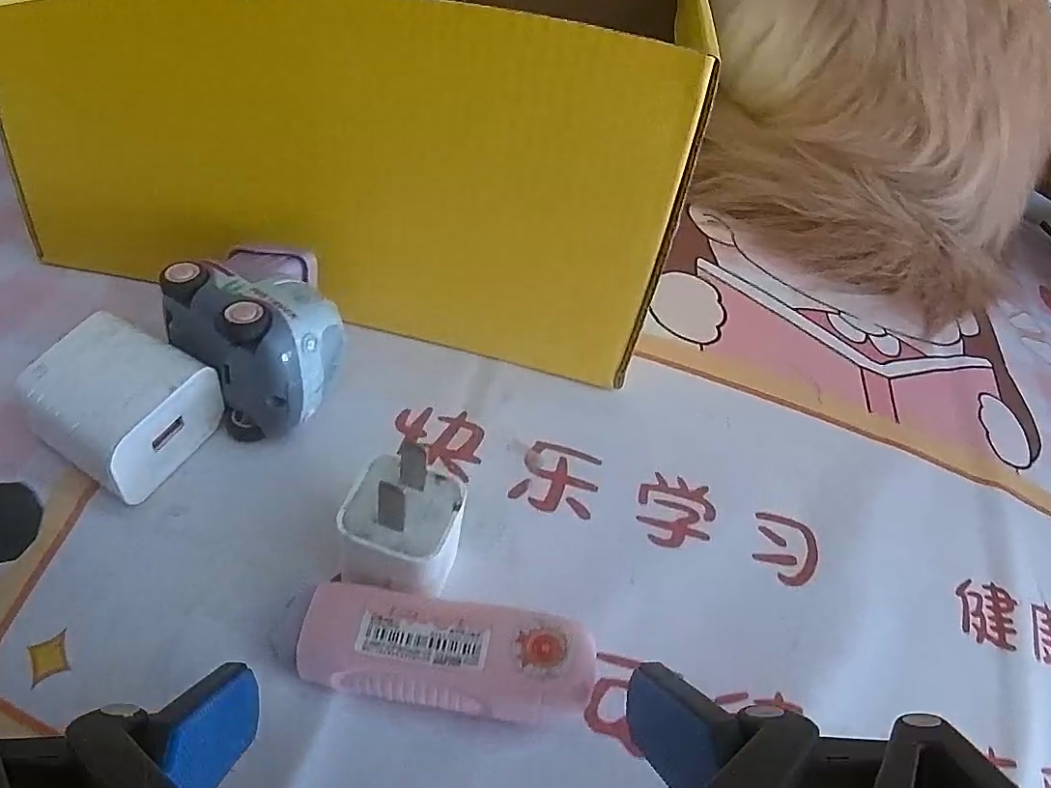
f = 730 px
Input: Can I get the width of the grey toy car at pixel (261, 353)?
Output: 3.7 centimetres
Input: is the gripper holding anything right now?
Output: no, it looks empty
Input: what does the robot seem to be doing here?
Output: probably picking up small items, maybe to put in the box
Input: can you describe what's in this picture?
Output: a yellow cardboard box sits on a white and pink cover printed with cartoon drawings and red chinese characters, with something tan and furry behind it on the right. in front of the box are two white chargers, a toy car tipped on its side and a pink object with a barcode sticker. two blue-padded gripper fingers reach in from the bottom edge.
